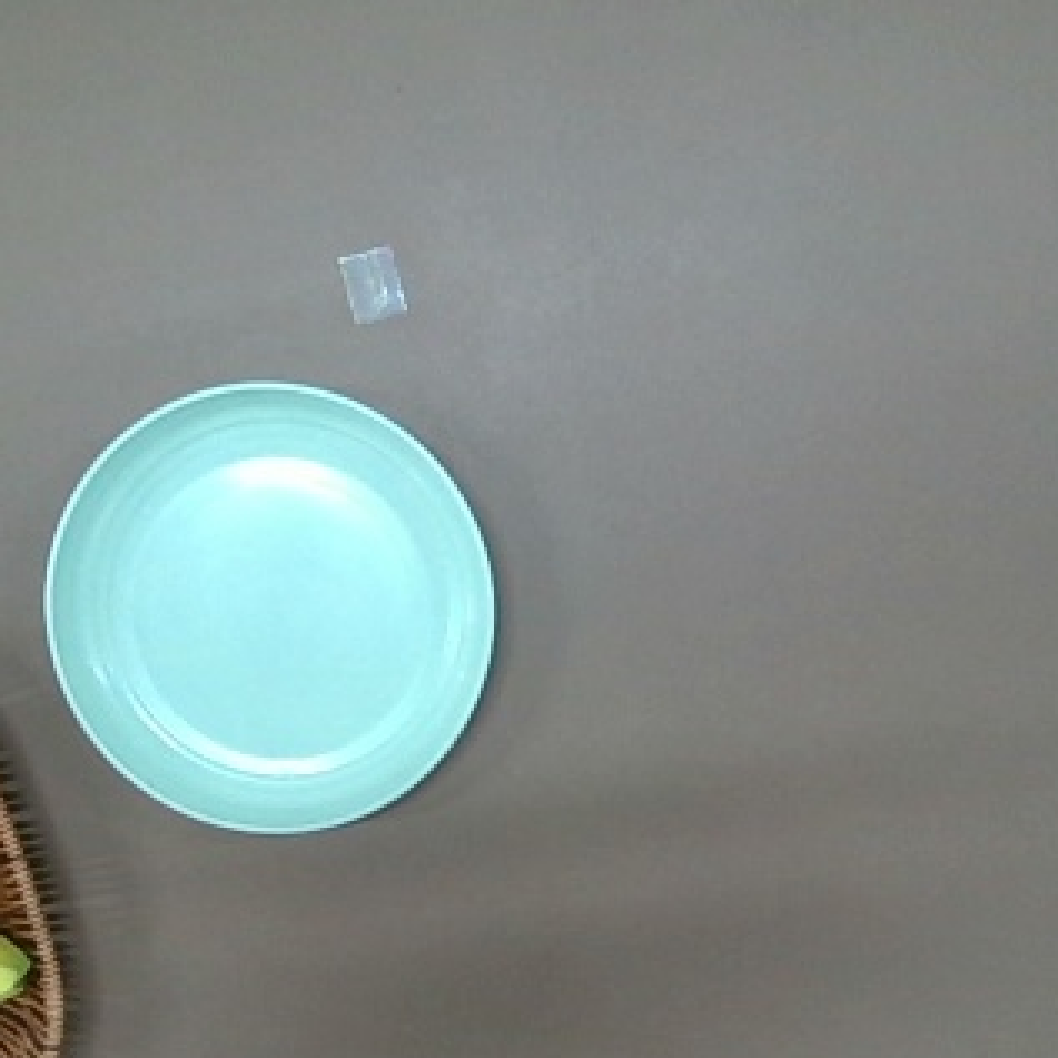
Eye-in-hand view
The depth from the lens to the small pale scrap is 56.9 cm.
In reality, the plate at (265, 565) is 19.6 cm wide.
